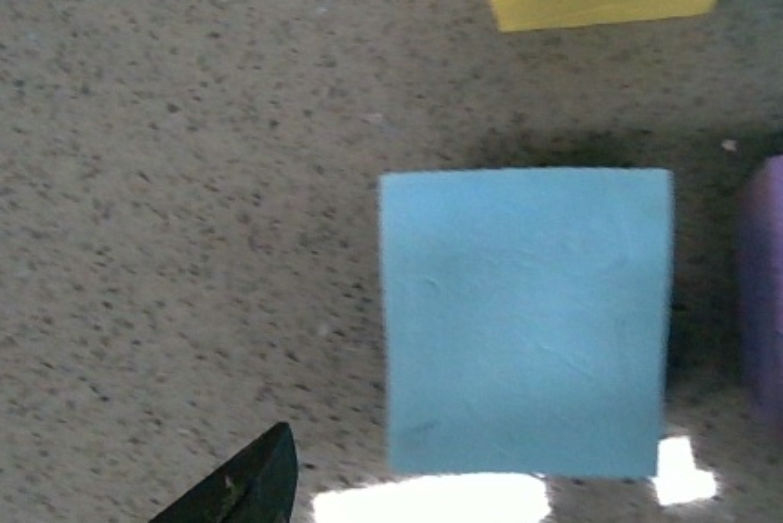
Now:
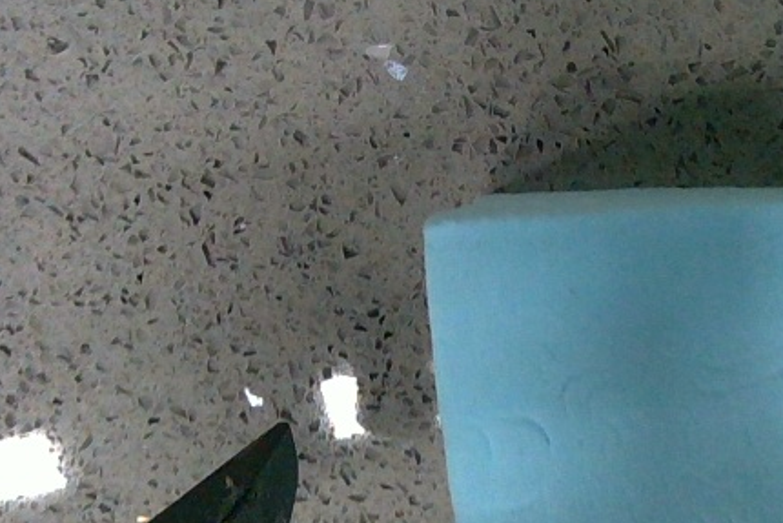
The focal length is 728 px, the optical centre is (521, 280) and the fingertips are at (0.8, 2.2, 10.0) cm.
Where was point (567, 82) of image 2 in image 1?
[489, 140]
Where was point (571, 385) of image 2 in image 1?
[452, 262]
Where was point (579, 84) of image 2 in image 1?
[497, 142]
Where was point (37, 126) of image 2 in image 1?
[153, 157]
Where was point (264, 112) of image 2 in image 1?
[298, 153]
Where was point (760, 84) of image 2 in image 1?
[610, 144]
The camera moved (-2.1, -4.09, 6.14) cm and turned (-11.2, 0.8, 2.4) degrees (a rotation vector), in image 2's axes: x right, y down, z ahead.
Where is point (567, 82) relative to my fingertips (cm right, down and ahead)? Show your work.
Same point in image 1: (489, 140)
Lens distortion: small
With the camera's turn undone = (489, 140) rotated by (11.2, -0.8, -2.4) degrees = (467, -14)
Disparity in x = 467 - 567 = -100 px
Pixels from centre = 467 - 521 = -54 px
Depth = (focal length · move right - pixels from centre · move ahead) / disparity = (728 · (-2.1) - (-54) · 6.14) / (-100) = (-1528.8 - (-331.56)) / (-100) = -1197.24 / (-100) = 12.0 cm
Right of the camera = (x - centre x) · depth / focal length = (567 - 521) · 12.0 / 728 = 0.8 cm
Down from the camera = (y - centre y) · depth / focal length = (82 - 280) · 12.0 / 728 = -3.3 cm
Offset = (right, down, depth) - fingertips = (0.8, -3.3, 12.0) - (0.8, 2.2, 10.0) = (0.0, -5.5, 2.0) cm
Between the fingers? no
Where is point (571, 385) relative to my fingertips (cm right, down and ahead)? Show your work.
Same point in image 1: (452, 262)
Lens distortion: small
With the camera's turn undone = (452, 262) rotated by (11.2, -0.8, -2.4) degrees = (436, 120)
Disparity in y = 120 - 385 = -265 px
Pixels from centre = 120 - 280 = -160 px
Depth = (focal length · move down - pixels from centre · move ahead) / disparity = (728 · (-4.09) - (-160) · 6.14) / (-265) = (-2977.52 - (-982.4)) / (-265) = -1995.12 / (-265) = 7.5 cm
Right of the camera = (x - centre x) · depth / focal length = (571 - 521) · 7.5 / 728 = 0.5 cm
Down from the camera = (y - centre y) · depth / focal length = (385 - 280) · 7.5 / 728 = 1.1 cm
Offset = (right, down, depth) - fingertips = (0.5, 1.1, 7.5) - (0.8, 2.2, 10.0) = (-0.3, -1.1, -2.5) cm
Between the fingers? no
